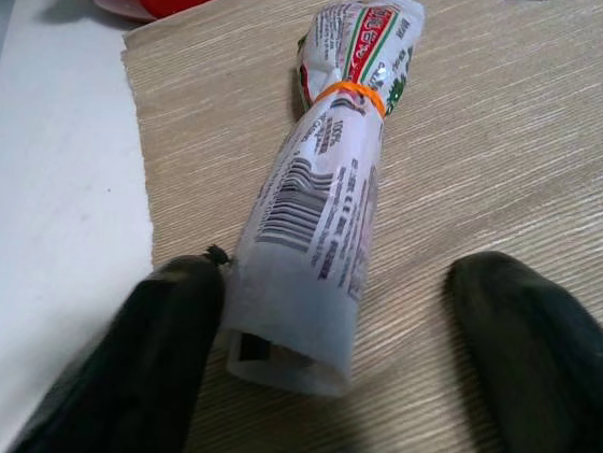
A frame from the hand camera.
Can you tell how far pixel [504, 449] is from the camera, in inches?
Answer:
3.1 in
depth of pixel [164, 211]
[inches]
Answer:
5.6 in
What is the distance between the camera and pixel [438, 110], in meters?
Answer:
0.142 m
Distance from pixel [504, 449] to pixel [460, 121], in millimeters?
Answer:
94 mm
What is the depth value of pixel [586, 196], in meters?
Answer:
0.110 m
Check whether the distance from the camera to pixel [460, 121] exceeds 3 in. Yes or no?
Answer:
Yes
